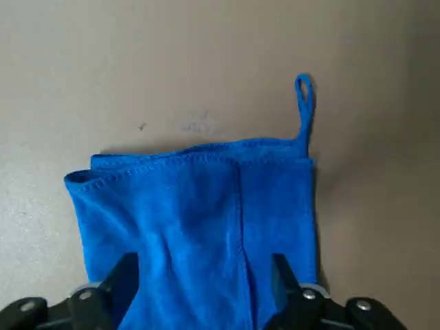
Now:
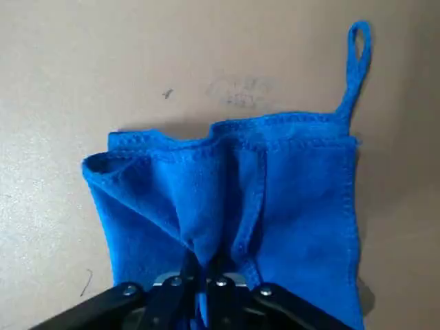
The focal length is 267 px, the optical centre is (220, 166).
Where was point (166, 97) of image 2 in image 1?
[140, 129]
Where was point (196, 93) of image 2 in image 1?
[163, 125]
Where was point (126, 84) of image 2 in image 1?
[110, 122]
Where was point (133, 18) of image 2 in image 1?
[112, 75]
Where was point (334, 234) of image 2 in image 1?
[279, 225]
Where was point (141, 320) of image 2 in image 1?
on the gripper
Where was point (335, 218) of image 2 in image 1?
[279, 212]
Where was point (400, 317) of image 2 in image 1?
[343, 289]
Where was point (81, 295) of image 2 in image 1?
hidden
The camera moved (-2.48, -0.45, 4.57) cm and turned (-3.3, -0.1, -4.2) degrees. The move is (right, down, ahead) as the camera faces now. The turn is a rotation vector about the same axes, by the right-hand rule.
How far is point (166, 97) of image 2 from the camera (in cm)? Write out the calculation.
In image 1: (140, 129)
Lens distortion: small
With the camera's turn undone = (140, 129) rotated by (3.3, 0.1, 4.2) degrees = (143, 107)
Shift in x = 143 − 166 = -23 px
Pixels from centre = 143 − 220 = -77 px
Depth = (focal length × move right − pixels from centre × move ahead) / shift = (267 × (-2.48) − (-77) × 4.57) / (-23) = (-662.16 − (-351.89)) / (-23) = -310.27 / (-23) = 13.5 cm
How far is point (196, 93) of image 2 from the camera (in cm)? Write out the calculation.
In image 1: (163, 125)
Lens distortion: small
With the camera's turn undone = (163, 125) rotated by (3.3, 0.1, 4.2) degrees = (167, 105)
Shift in x = 167 − 196 = -29 px
Pixels from centre = 167 − 220 = -53 px
Depth = (focal length × move right − pixels from centre × move ahead) / shift = (267 × (-2.48) − (-53) × 4.57) / (-29) = (-662.16 − (-242.21)) / (-29) = -419.95 / (-29) = 14.5 cm
